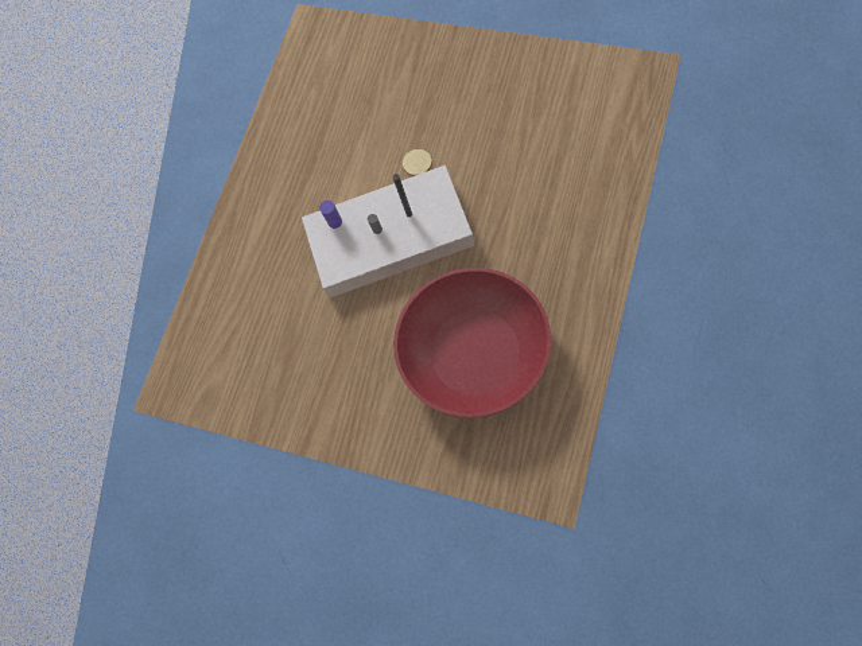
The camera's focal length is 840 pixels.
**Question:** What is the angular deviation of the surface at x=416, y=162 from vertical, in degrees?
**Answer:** 90

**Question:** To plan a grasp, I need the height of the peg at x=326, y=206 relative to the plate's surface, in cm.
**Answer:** 2

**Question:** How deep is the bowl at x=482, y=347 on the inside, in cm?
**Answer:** 2

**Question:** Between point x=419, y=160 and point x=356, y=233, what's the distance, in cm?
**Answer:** 8

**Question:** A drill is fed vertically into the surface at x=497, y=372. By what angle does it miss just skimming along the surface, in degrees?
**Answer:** 90

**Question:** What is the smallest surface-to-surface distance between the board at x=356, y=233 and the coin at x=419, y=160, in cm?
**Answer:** 1

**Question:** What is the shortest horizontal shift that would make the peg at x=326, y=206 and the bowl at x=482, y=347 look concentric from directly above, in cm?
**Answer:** 13

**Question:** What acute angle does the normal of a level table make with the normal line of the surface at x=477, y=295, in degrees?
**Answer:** 41

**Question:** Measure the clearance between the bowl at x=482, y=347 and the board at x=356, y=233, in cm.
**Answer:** 3

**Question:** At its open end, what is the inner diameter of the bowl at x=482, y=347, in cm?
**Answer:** 9

